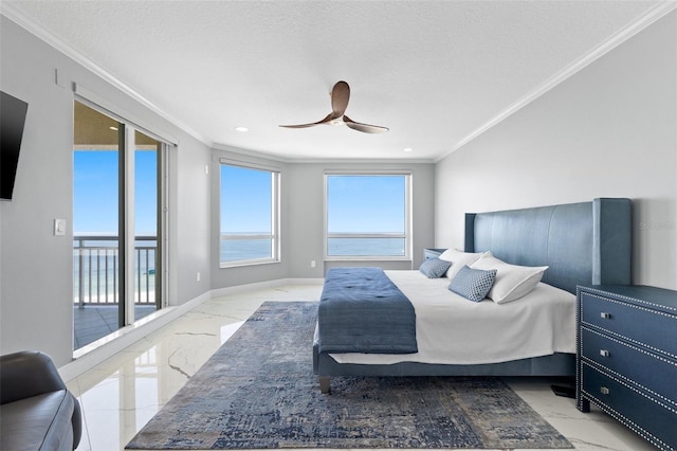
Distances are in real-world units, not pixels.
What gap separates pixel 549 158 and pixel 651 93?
3.29ft

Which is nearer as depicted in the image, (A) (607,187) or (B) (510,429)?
(B) (510,429)

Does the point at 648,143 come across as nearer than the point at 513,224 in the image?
Yes

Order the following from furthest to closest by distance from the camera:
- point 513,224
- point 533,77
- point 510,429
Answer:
point 513,224, point 533,77, point 510,429

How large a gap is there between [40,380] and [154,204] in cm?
317

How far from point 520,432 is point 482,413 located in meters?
0.24

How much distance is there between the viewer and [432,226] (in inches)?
262

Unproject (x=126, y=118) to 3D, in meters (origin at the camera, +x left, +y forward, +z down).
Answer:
(2.03, 3.27, -1.03)

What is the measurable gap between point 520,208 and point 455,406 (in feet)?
7.24

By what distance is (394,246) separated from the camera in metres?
6.82

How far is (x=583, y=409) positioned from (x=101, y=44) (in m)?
4.08

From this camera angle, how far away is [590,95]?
2.59 metres

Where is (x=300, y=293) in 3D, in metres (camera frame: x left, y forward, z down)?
(0.64, 5.78, 1.16)

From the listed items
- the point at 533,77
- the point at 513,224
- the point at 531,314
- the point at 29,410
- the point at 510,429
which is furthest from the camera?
the point at 513,224

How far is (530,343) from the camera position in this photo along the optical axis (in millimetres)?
2369

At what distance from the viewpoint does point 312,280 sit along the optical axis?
262 inches

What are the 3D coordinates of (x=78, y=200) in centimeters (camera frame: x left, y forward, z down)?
(292, 383, -28)

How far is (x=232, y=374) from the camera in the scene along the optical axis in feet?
8.80

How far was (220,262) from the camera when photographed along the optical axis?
223 inches

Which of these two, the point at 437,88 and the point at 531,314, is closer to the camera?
the point at 531,314

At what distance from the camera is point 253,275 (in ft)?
20.1

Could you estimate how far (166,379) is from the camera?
8.57ft

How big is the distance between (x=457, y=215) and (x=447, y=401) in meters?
3.62
